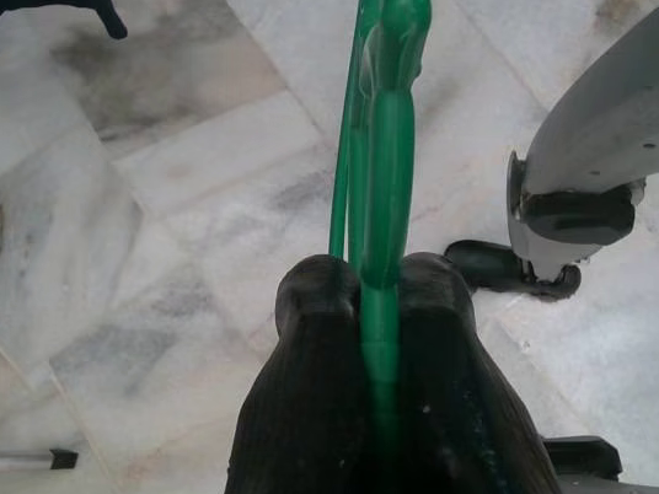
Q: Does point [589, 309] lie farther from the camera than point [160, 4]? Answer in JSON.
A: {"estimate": false}
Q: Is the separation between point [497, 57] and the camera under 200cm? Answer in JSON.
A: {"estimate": true}
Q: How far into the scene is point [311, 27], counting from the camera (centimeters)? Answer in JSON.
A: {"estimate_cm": 84.6}
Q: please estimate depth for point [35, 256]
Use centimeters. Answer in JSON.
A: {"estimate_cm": 77.5}
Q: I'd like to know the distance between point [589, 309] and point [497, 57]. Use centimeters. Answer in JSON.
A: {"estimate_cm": 41.8}
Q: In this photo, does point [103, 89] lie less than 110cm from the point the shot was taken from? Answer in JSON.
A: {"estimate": true}
